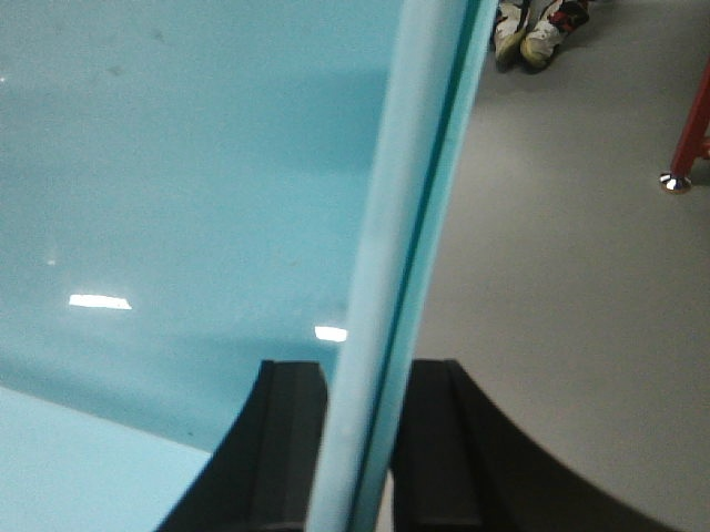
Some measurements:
The camera is separated from the spot at (566, 275) by 140 centimetres.
The distance from the camera to the spot at (500, 233) comes out to 153 centimetres.
In the real scene, the spot at (601, 442) and the spot at (579, 386) are separated by 13 centimetres, point to point.
